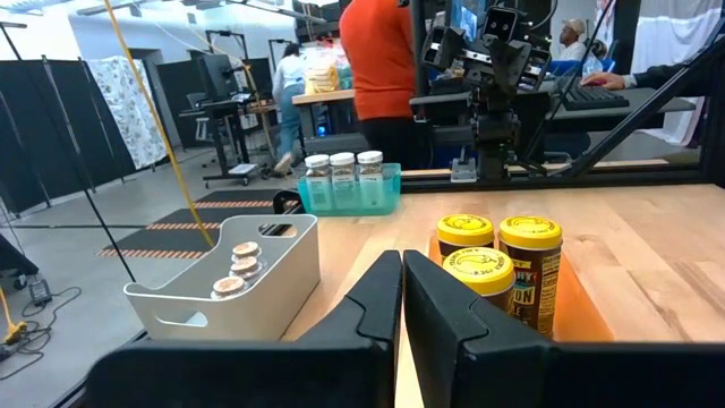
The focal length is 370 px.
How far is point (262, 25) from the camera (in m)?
5.131
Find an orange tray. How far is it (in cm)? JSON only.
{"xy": [580, 326], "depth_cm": 34.0}
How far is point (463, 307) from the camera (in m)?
0.070
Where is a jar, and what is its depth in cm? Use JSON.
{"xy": [479, 265], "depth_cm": 25.4}
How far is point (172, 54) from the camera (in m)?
5.219
